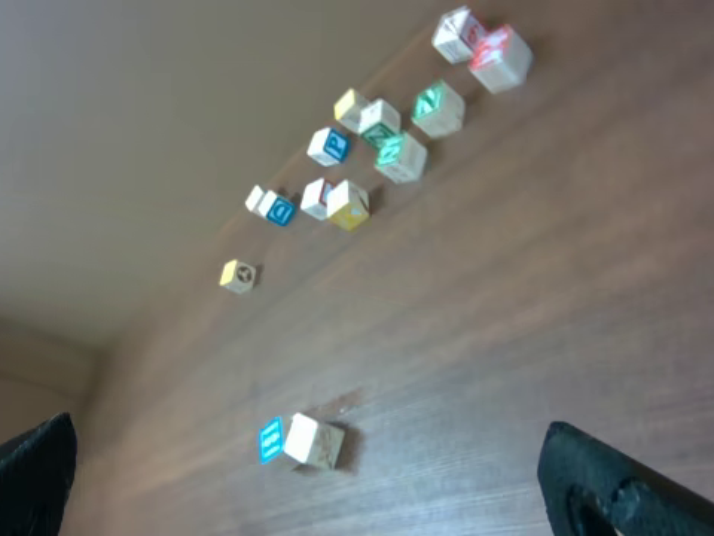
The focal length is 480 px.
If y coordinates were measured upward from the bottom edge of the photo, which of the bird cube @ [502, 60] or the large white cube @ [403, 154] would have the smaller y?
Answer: the large white cube
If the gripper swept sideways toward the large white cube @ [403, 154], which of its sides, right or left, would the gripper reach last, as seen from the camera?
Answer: right
